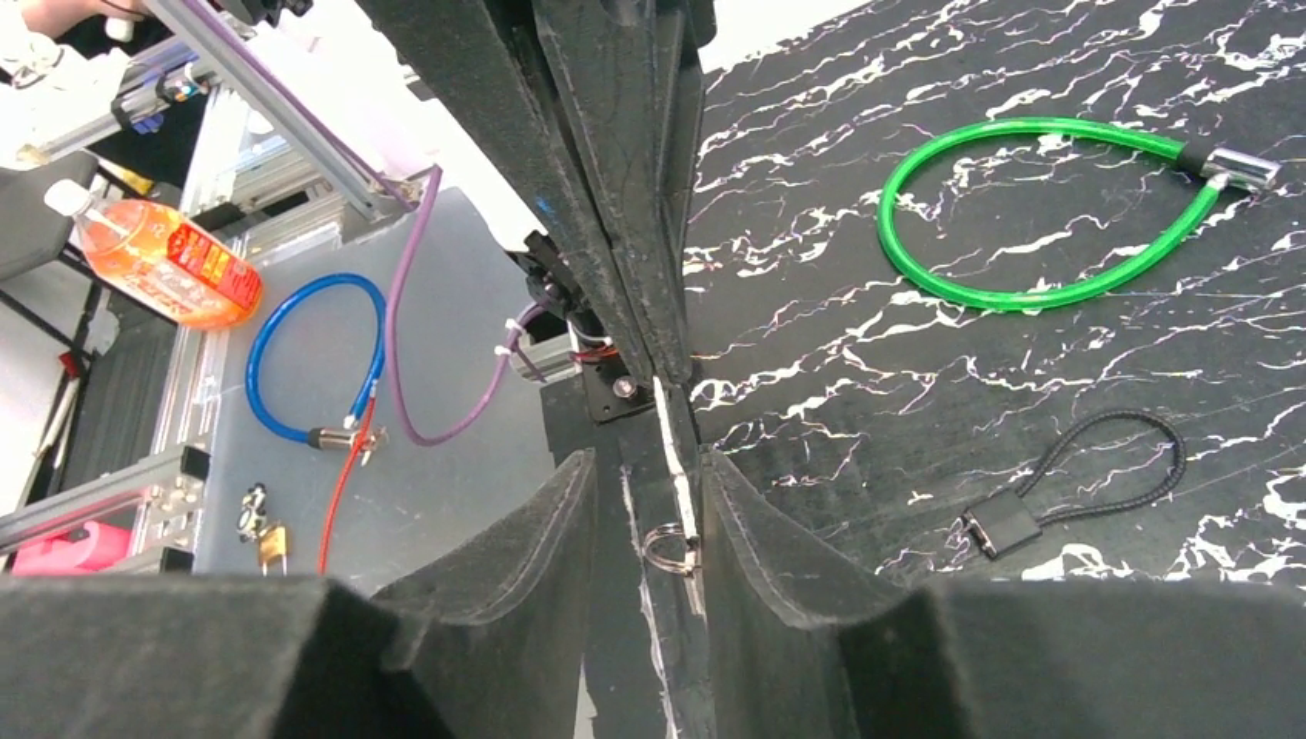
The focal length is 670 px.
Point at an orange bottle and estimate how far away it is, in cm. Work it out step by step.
Location: (151, 253)
Edges: (126, 293), (175, 210)
Size in the image = √((175 − 126)² + (293 − 210)²) = 96 px
Real size ≈ 10.0 cm
Distance = focal length × real size ÷ size in the image = 670 × 10.0 ÷ 96 = 69.8 cm
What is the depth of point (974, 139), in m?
0.563
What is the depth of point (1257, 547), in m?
0.376
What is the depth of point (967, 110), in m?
0.582
